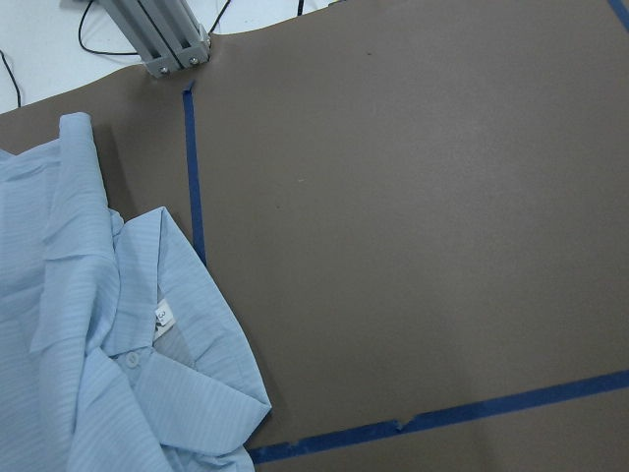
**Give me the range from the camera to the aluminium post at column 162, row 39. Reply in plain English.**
The aluminium post at column 162, row 39 sits about 43.8 cm away.

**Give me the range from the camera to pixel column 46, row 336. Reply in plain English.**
Pixel column 46, row 336 sits about 35.3 cm away.

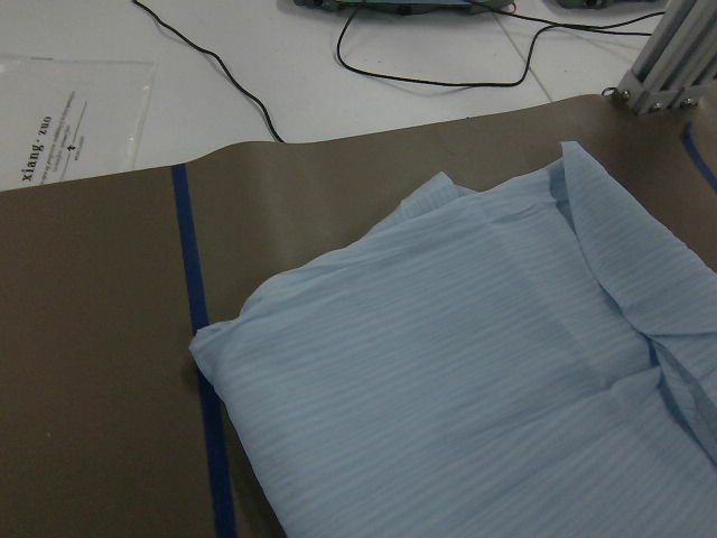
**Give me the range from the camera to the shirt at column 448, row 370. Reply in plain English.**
The shirt at column 448, row 370 sits about 31.3 cm away.

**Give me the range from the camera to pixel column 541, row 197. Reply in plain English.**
Pixel column 541, row 197 sits about 38.6 cm away.

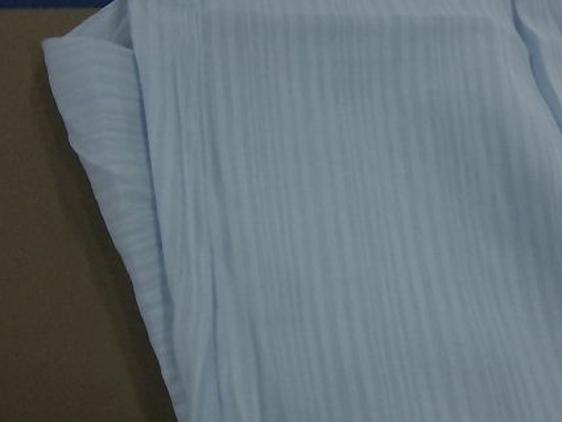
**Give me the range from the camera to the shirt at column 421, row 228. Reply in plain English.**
The shirt at column 421, row 228 sits about 21.2 cm away.

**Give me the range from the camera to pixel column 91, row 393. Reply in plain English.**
Pixel column 91, row 393 sits about 18.8 cm away.

